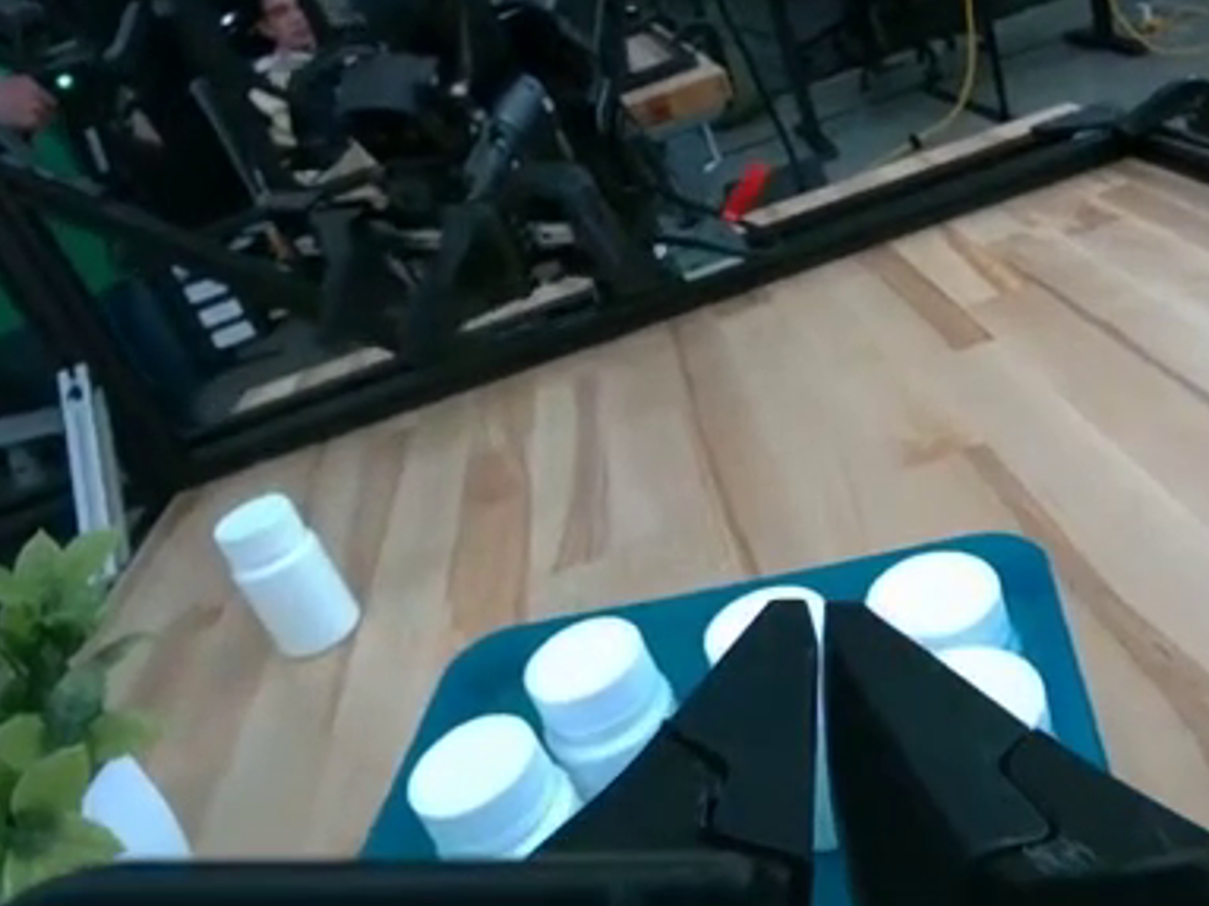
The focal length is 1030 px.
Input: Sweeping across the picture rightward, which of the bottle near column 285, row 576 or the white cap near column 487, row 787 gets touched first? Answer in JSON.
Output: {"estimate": "the bottle"}
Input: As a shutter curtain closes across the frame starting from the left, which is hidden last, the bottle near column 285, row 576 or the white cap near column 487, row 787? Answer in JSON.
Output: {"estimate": "the white cap"}
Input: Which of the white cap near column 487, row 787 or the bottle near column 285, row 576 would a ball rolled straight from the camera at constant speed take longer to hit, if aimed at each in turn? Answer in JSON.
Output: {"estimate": "the bottle"}
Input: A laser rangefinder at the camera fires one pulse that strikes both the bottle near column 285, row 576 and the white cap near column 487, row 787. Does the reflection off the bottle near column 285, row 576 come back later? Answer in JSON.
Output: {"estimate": "yes"}
